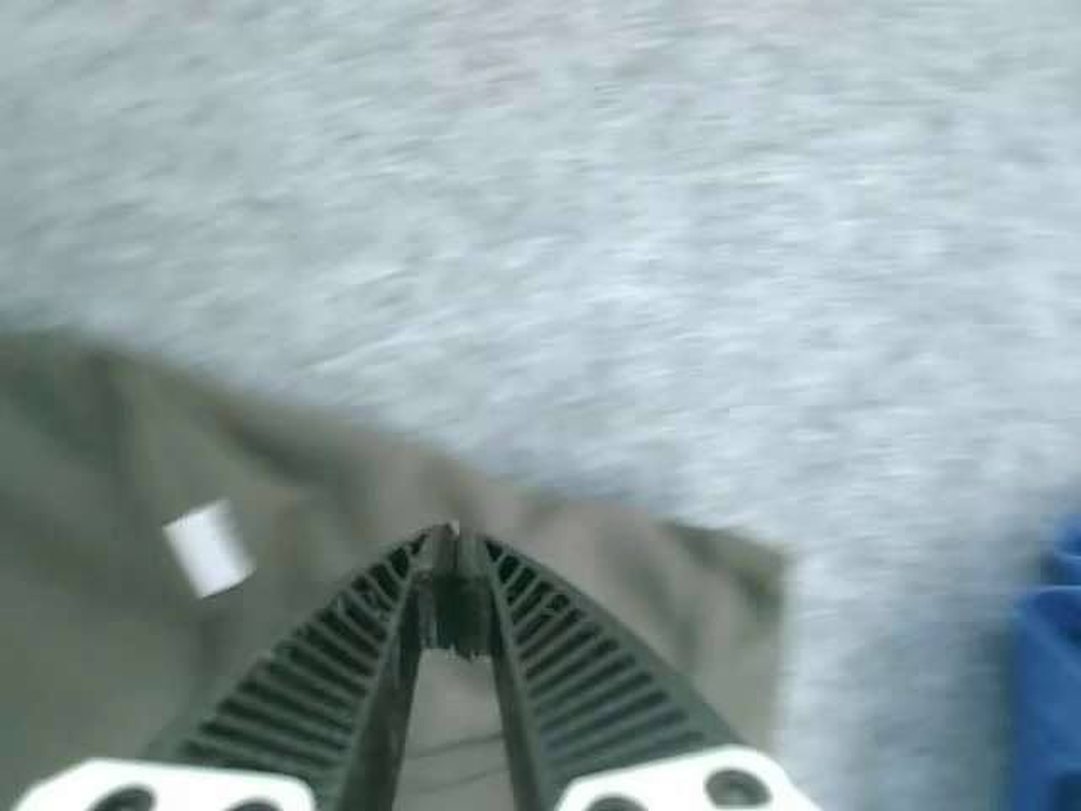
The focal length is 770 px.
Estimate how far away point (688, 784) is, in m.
0.075
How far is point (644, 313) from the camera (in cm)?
19.7
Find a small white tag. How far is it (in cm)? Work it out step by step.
Location: (208, 548)
Opposite edges: (192, 511), (225, 590)
Apparent span = √((225 - 192)² + (590 - 511)²) = 86 px
Actual span ≈ 2.0 cm
Depth = focal length × actual span / apparent span = 770 × 2.0 / 86 = 17.9 cm
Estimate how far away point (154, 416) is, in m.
0.181
